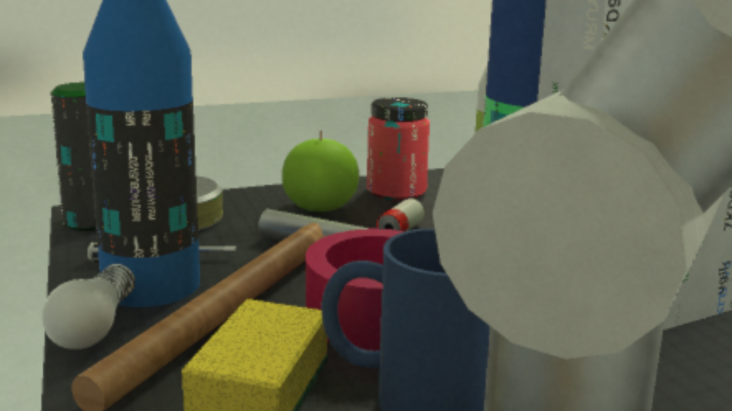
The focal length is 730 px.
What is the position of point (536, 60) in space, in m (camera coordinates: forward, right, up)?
(0.505, 0.119, 0.102)

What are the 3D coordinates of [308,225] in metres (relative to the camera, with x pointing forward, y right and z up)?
(0.648, -0.051, -0.017)

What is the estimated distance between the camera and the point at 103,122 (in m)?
0.507

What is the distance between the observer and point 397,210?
68.7 cm

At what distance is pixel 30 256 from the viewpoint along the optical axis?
263.3 centimetres

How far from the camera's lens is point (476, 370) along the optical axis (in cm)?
41.1

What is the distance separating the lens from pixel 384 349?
0.426 m

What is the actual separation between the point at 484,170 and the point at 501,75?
0.299 metres

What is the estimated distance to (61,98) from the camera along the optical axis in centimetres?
64.2

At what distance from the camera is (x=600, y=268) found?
0.234 metres

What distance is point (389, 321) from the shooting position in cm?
41.4
